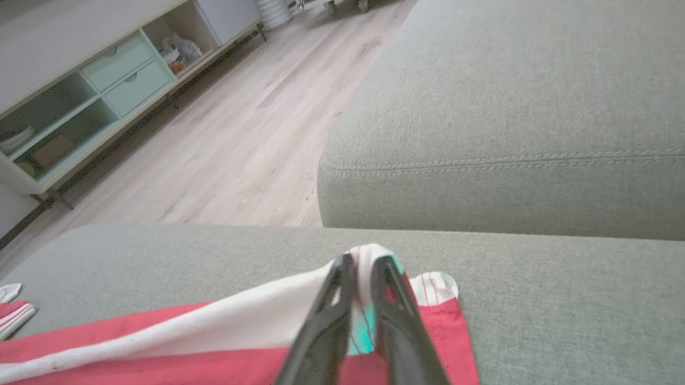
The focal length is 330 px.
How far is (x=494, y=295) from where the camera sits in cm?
16.8

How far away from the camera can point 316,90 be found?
5.362 ft

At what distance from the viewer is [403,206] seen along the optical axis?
14.28 inches

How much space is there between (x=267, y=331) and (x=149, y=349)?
0.072 meters

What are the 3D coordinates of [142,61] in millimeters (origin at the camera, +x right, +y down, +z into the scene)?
(-1158, -753, 2050)

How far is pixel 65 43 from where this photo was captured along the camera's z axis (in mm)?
2034

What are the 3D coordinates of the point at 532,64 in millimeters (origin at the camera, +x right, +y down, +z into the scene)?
(200, -135, 353)

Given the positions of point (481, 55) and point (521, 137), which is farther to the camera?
point (481, 55)

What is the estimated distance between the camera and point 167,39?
2458 millimetres

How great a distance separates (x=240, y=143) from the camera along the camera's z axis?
151.2cm

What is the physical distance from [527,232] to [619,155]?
0.095 meters

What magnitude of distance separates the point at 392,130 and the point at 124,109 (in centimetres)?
206.9

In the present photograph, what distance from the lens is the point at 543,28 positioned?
39.5 centimetres

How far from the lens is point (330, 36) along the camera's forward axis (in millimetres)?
2248

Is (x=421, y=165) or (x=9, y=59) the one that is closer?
(x=421, y=165)

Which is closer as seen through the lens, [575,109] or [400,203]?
[575,109]

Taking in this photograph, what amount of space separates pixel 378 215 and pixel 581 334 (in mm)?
258
